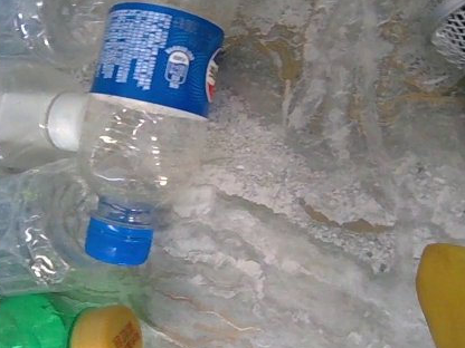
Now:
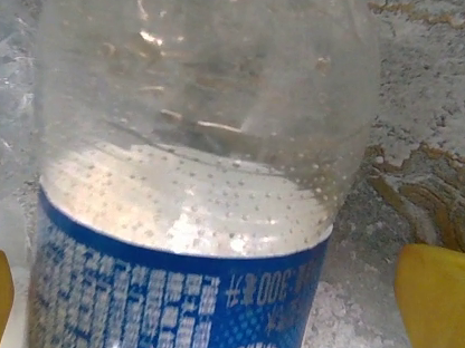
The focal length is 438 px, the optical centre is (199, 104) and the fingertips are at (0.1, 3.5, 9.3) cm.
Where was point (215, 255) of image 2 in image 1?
[170, 7]
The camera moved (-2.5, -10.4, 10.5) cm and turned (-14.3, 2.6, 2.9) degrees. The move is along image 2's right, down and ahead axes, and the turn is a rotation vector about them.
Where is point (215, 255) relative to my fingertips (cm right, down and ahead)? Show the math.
Same point in image 1: (170, 7)
Lens distortion: small
Without the rotation = (170, 7) rotated by (14.3, -2.6, -2.9) degrees = (138, -115)
Shift in y = -115 − 255 = -370 px
Pixels from centre = -115 − 104 = -219 px
Depth = (focal length × move down − pixels from centre × move ahead) / shift = (438 × (-10.4) − (-219) × 10.5) / (-370) = (-4555.2 − (-2299.5)) / (-370) = -2255.7 / (-370) = 6.1 cm
Right of the camera = (x − centre x) × depth / focal length = (215 − 199) × 6.1 / 438 = 0.2 cm
Down from the camera = (y − centre y) × depth / focal length = (255 − 104) × 6.1 / 438 = 2.1 cm
From the fingertips = (right, down, depth) − fingertips = (0.2, 2.1, 6.1) − (0.1, 3.5, 9.3) = (0.1, -1.4, -3.2) cm
Would the fingertips close on that exact spot? no
